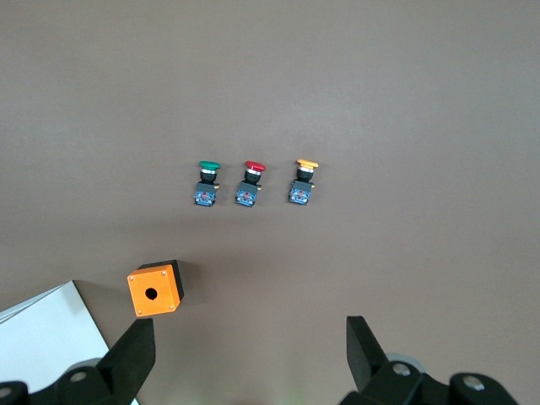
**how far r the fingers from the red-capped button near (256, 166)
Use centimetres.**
43.0 centimeters

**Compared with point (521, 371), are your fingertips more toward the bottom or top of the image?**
top

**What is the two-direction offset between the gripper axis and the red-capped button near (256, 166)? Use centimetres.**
left: 1.3 centimeters, up: 7.7 centimeters

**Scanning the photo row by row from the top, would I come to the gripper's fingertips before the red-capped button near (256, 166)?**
no

